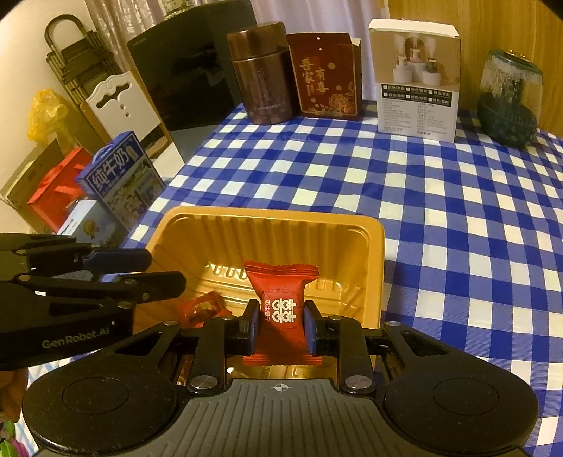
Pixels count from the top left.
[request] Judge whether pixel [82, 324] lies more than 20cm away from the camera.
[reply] No
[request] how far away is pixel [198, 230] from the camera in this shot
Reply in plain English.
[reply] The camera sees pixel [198, 230] at a depth of 26.0cm.
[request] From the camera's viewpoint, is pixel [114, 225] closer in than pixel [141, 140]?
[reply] Yes
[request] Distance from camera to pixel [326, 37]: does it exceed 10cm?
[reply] Yes
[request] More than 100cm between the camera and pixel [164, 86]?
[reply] No
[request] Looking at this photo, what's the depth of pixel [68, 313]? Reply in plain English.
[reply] In this image, the depth of pixel [68, 313] is roughly 8.0cm.
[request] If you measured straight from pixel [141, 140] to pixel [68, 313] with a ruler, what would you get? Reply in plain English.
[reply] The real-world distance between pixel [141, 140] and pixel [68, 313] is approximately 134.7cm.
